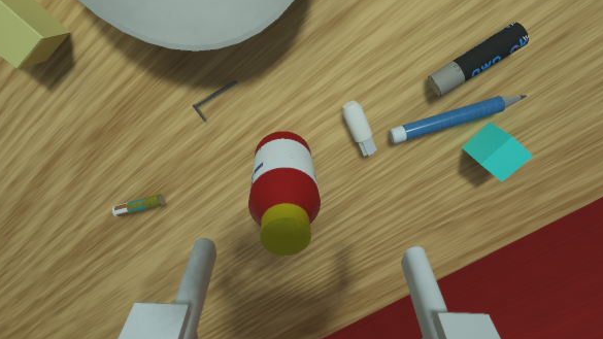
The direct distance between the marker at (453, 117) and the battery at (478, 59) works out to five centimetres.
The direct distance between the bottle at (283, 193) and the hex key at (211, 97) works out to ten centimetres.
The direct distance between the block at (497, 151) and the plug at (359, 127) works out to eleven centimetres.
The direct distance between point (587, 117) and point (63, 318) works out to fifty-seven centimetres.
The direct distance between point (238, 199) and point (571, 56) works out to twenty-nine centimetres.
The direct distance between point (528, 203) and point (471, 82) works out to sixteen centimetres.
